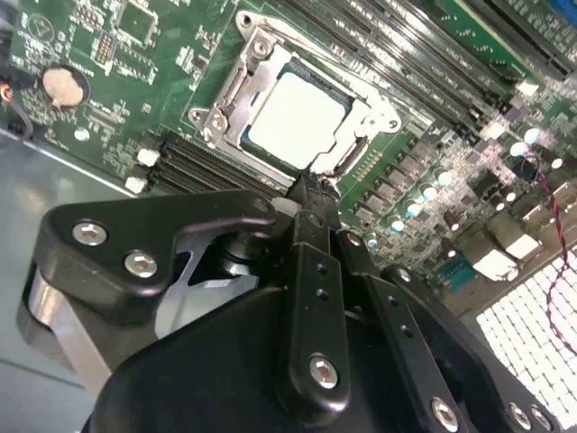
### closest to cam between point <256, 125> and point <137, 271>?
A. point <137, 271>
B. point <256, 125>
A

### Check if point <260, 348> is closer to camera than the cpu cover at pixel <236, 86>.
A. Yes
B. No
A

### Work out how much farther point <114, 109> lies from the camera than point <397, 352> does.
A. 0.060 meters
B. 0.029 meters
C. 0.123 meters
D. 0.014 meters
C

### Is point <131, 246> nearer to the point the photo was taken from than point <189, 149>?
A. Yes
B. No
A

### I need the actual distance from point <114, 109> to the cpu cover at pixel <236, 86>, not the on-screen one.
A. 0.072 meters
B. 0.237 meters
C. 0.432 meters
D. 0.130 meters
A

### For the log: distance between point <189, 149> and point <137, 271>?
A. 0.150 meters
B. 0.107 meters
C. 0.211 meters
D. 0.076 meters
A

